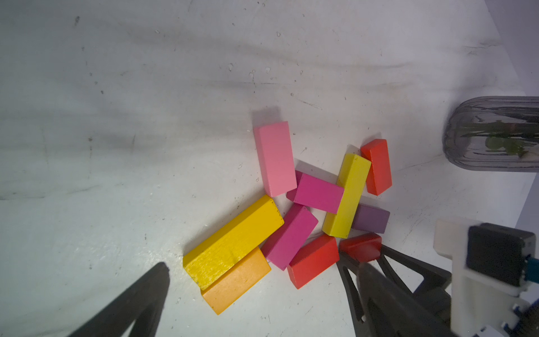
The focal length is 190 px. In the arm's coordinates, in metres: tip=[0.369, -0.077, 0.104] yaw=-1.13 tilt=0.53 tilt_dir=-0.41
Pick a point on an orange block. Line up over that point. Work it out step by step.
Orange block: at (248, 271)
Spot straight below the gripper: (228, 214)
Offset right in the picture ≈ 0.014 m
Offset up in the picture ≈ -0.050 m
Picture right, in the arm's axes = (cos(yaw), sin(yaw)) = (cos(-1.13), sin(-1.13)) = (0.427, -0.904)
Picture up, in the arm's axes = (-sin(yaw), cos(yaw)) = (0.904, 0.427)
Move = offset right × picture right + offset up × picture up = 0.014 × (0.427, -0.904) + (-0.050) × (0.904, 0.427) = (-0.039, -0.034) m
Target = tip + move = (0.369, -0.077) + (-0.039, -0.034) = (0.330, -0.111) m
Distance to move = √((-0.039)² + (-0.034)²) = 0.052 m
Lined up before moving (within 0.02 m)? 0.052 ≥ 0.02, so no
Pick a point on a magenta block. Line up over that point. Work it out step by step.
Magenta block: at (281, 246)
Spot straight below the gripper: (228, 214)
Offset right in the picture ≈ 0.048 m
Offset up in the picture ≈ -0.034 m
Picture right, in the arm's axes = (cos(yaw), sin(yaw)) = (cos(-1.13), sin(-1.13)) = (0.427, -0.904)
Picture up, in the arm's axes = (-sin(yaw), cos(yaw)) = (0.904, 0.427)
Move = offset right × picture right + offset up × picture up = 0.048 × (0.427, -0.904) + (-0.034) × (0.904, 0.427) = (-0.010, -0.058) m
Target = tip + move = (0.369, -0.077) + (-0.010, -0.058) = (0.359, -0.135) m
Distance to move = √((-0.010)² + (-0.058)²) = 0.059 m
Lined up before moving (within 0.02 m)? 0.059 ≥ 0.02, so no
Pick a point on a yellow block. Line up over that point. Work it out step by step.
Yellow block: at (356, 165)
Spot straight below the gripper: (228, 214)
Offset right in the picture ≈ 0.139 m
Offset up in the picture ≈ 0.036 m
Picture right, in the arm's axes = (cos(yaw), sin(yaw)) = (cos(-1.13), sin(-1.13)) = (0.427, -0.904)
Picture up, in the arm's axes = (-sin(yaw), cos(yaw)) = (0.904, 0.427)
Move = offset right × picture right + offset up × picture up = 0.139 × (0.427, -0.904) + 0.036 × (0.904, 0.427) = (0.092, -0.110) m
Target = tip + move = (0.369, -0.077) + (0.092, -0.110) = (0.461, -0.187) m
Distance to move = √(0.092² + (-0.110)²) = 0.143 m
Lined up before moving (within 0.02 m)? 0.143 ≥ 0.02, so no
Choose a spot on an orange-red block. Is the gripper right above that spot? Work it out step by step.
Orange-red block: at (317, 255)
Spot straight below the gripper: (228, 214)
Offset right in the picture ≈ 0.093 m
Offset up in the picture ≈ -0.054 m
Picture right, in the arm's axes = (cos(yaw), sin(yaw)) = (cos(-1.13), sin(-1.13)) = (0.427, -0.904)
Picture up, in the arm's axes = (-sin(yaw), cos(yaw)) = (0.904, 0.427)
Move = offset right × picture right + offset up × picture up = 0.093 × (0.427, -0.904) + (-0.054) × (0.904, 0.427) = (-0.009, -0.107) m
Target = tip + move = (0.369, -0.077) + (-0.009, -0.107) = (0.360, -0.184) m
Distance to move = √((-0.009)² + (-0.107)²) = 0.107 m
Lined up (within 0.02 m)? 0.107 ≥ 0.02, so no
